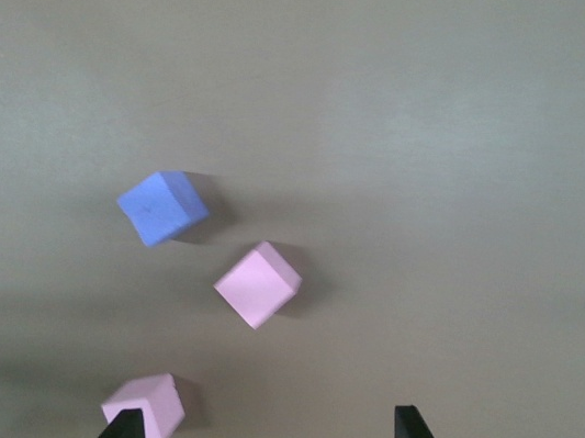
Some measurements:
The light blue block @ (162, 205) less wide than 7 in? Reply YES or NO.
YES.

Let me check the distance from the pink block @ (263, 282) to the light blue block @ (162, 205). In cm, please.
12.7

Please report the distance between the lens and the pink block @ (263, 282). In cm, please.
43.3

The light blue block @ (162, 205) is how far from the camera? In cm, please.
42.6

